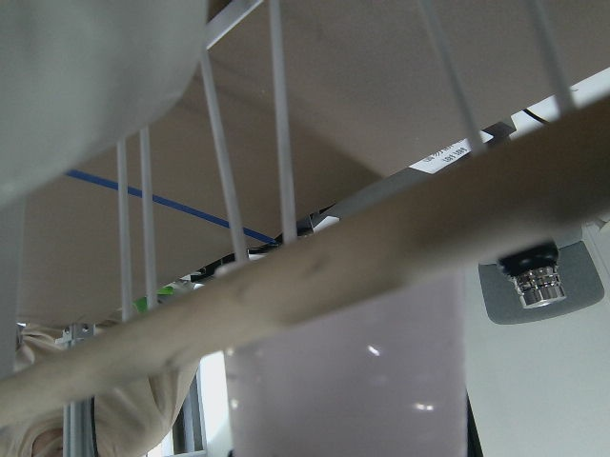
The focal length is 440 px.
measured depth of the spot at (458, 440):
0.120 m
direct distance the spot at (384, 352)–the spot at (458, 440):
0.038 m
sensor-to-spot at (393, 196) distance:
0.060 m
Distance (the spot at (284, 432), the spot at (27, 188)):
0.084 m
